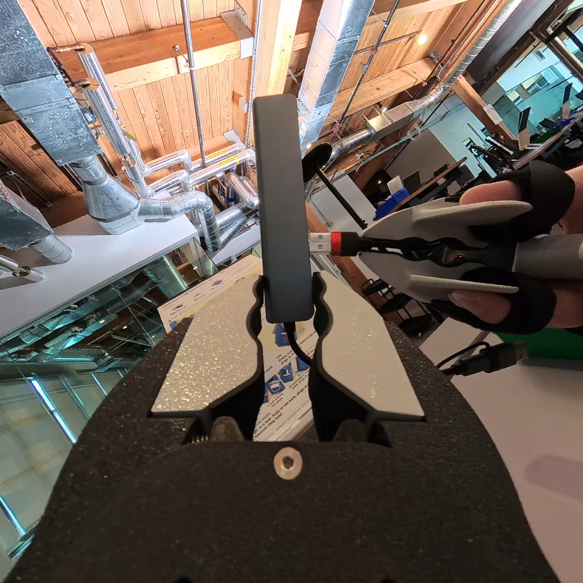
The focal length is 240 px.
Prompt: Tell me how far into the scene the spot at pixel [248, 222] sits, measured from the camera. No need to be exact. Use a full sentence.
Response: The spot at pixel [248, 222] lies at roughly 15 ft from the camera.

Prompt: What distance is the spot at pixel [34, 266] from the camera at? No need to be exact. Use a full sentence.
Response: From where the picture was taken, the spot at pixel [34, 266] is about 8 ft away.

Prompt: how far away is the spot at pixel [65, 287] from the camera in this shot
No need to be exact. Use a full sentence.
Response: The estimated depth of the spot at pixel [65, 287] from the camera is 8 ft.

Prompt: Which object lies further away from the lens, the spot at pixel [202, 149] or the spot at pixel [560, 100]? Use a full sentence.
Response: From the camera's viewpoint, the farther of the spot at pixel [202, 149] and the spot at pixel [560, 100] is the spot at pixel [560, 100].

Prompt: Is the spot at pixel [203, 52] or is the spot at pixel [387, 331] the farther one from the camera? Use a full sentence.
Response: Between the spot at pixel [203, 52] and the spot at pixel [387, 331], the greater distance from the camera belongs to the spot at pixel [203, 52].

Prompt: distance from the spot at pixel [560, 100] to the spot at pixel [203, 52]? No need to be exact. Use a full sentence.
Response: The segment joining the spot at pixel [560, 100] and the spot at pixel [203, 52] has a length of 21 ft.

